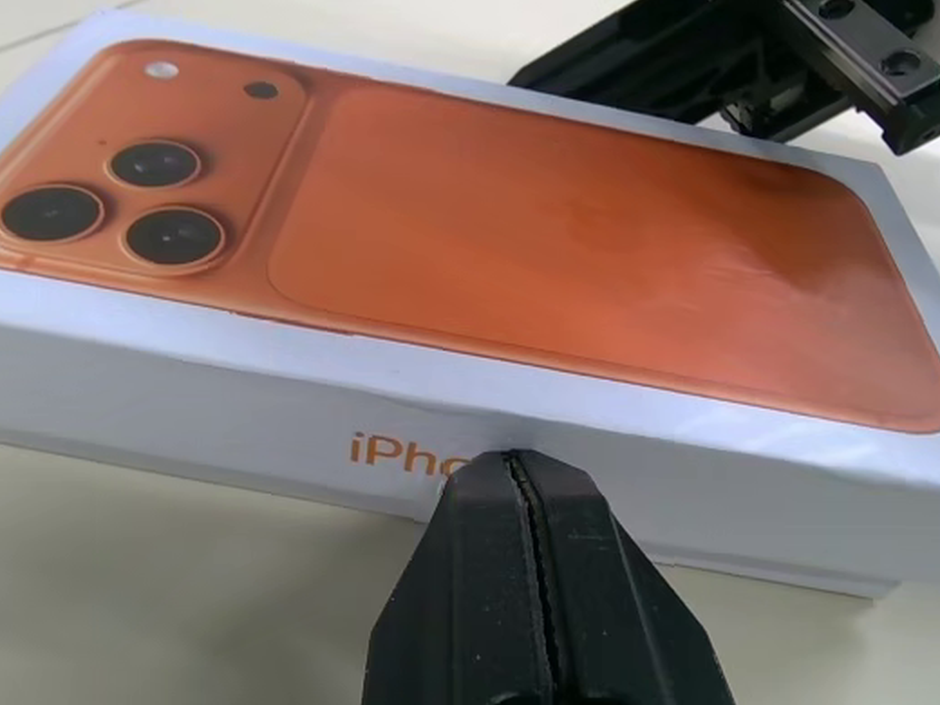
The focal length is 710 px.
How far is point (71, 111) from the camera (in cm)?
12.4
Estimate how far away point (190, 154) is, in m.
0.120
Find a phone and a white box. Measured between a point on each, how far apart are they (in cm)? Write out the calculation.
Phone: pixel (324, 199), depth ≈ 11.6 cm
White box: pixel (67, 367), depth ≈ 9.8 cm
Difference across the image ≈ 4.4 cm
Depth difference = 11.6 − 9.8 = 1.8 cm
Total distance = √(difference across the image² + depth difference²) = √(4.4² + 1.8²) = 4.8 cm
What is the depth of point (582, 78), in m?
0.170
